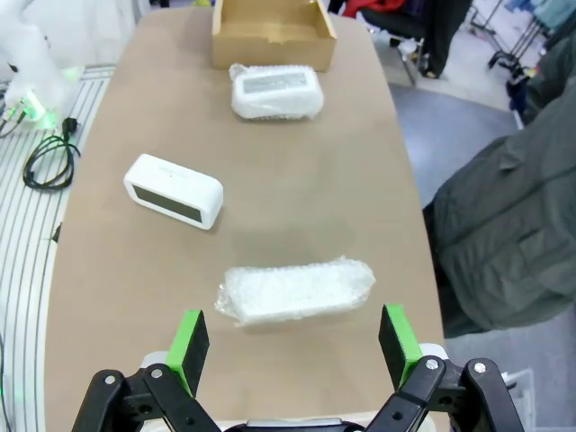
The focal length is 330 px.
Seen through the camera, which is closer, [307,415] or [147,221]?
[307,415]

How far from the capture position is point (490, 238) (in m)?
0.499

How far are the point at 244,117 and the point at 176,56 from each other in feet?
0.801

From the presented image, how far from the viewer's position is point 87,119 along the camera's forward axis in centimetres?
67.7

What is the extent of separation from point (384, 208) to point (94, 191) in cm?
47.8

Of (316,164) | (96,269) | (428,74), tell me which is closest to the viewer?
(96,269)

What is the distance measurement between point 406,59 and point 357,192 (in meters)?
2.181

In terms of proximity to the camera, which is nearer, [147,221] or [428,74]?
[147,221]

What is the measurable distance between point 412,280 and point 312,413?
24.8 cm

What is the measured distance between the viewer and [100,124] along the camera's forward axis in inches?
20.53

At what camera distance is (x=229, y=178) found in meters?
0.508

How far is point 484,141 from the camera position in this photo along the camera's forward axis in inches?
77.17

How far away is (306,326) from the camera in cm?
43.0

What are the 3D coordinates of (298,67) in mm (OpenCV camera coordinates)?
(17, -274, 542)

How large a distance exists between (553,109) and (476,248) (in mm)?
289

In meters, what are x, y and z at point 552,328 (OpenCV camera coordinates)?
(1.603, 0.650, 1.454)

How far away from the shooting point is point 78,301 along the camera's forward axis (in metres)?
0.393

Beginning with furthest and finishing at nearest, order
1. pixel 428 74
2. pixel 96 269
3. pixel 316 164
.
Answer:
pixel 428 74
pixel 316 164
pixel 96 269

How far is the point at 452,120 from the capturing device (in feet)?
6.485

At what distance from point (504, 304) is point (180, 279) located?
548mm

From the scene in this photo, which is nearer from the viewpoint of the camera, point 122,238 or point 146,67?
point 122,238

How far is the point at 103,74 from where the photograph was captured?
29.53 inches

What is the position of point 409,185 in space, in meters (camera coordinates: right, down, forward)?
(0.215, -0.064, 0.554)
